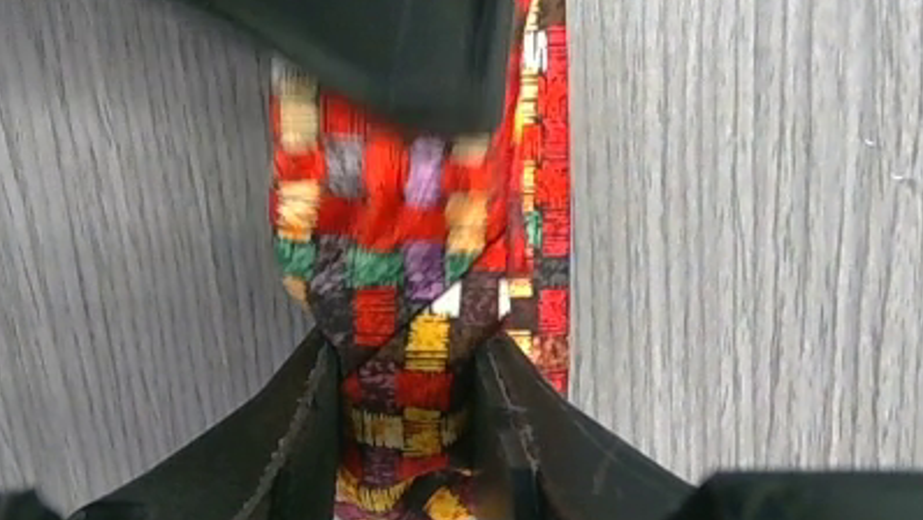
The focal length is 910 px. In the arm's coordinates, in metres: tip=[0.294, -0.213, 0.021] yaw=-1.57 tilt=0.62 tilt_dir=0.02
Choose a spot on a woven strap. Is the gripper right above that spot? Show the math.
Woven strap: pixel (423, 247)
Spot straight below the gripper: (413, 341)
Error right in the picture ≈ 0.002 m
Error up in the picture ≈ 0.021 m
Picture right, in the arm's axes = (cos(yaw), sin(yaw)) = (cos(-1.57), sin(-1.57)) = (0.001, -1.000)
Picture up, in the arm's axes = (-sin(yaw), cos(yaw)) = (1.000, 0.001)
Move = error right * picture right + error up * picture up = 0.002 * (0.001, -1.000) + 0.021 * (1.000, 0.001) = (0.021, -0.002) m
Target = tip + move = (0.294, -0.213) + (0.021, -0.002) = (0.315, -0.215) m
Length of the move = sqrt(0.021^2 + (-0.002)^2) = 0.021 m
Lined up (within 0.02 m)? 0.021 >= 0.02, so no
